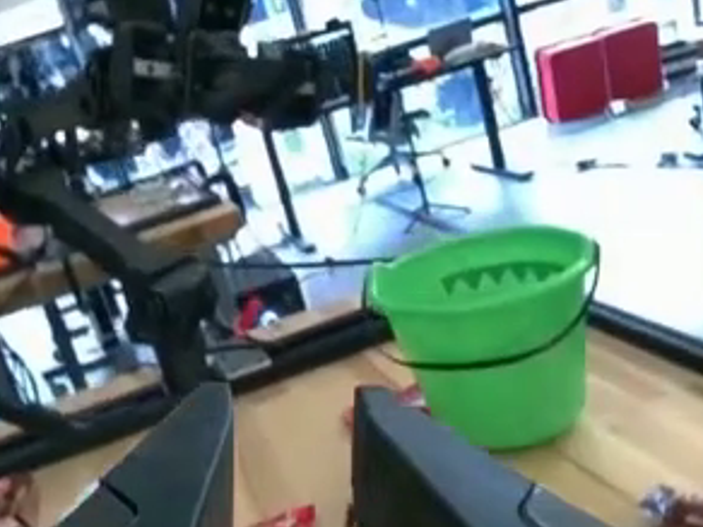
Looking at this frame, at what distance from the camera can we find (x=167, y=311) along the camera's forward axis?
75.6cm

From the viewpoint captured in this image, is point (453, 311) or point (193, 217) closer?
point (453, 311)

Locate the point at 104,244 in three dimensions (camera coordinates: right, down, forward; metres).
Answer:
(-0.256, -0.020, 0.788)

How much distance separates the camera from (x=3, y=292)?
1708 mm

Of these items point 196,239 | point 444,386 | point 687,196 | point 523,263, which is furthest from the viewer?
point 687,196

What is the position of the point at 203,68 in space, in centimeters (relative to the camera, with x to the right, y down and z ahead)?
(-11.0, -14.4, 57.4)

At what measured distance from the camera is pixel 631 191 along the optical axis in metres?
4.136

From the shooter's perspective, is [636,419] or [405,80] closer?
[636,419]

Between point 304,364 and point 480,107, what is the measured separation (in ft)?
14.646

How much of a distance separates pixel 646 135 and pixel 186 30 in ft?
15.699

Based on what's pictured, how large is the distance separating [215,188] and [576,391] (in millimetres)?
1554

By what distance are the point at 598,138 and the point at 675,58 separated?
680mm

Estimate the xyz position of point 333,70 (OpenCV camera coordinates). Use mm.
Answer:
(-17, -154, 640)

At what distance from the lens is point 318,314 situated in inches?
38.74

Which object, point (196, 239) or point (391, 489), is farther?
point (196, 239)

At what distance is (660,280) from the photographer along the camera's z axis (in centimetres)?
305.8

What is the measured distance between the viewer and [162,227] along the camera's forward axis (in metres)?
1.798

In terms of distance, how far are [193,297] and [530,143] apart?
4.932m

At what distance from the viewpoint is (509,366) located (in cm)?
54.6

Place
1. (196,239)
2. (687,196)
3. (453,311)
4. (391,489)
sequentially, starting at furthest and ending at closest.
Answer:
(687,196)
(196,239)
(453,311)
(391,489)

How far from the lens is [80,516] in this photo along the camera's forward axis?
0.216 feet

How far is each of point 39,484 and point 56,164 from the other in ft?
1.162

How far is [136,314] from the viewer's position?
777 millimetres
